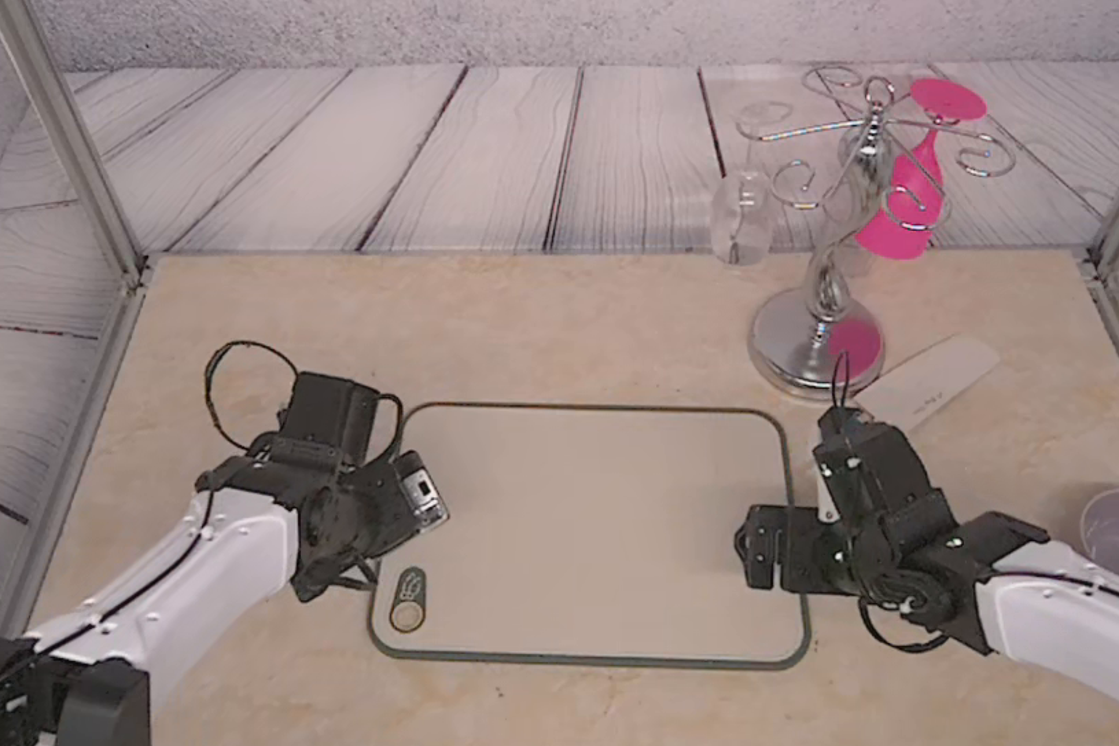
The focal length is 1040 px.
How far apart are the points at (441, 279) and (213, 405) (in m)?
0.512
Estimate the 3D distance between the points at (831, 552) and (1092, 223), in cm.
69.9
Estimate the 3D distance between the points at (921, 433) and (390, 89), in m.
0.659
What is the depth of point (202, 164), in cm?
117.4
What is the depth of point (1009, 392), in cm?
111.4
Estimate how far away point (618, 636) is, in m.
0.933
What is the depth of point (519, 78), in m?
1.094
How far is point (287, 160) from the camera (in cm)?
117.0
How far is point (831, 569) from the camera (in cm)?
78.0
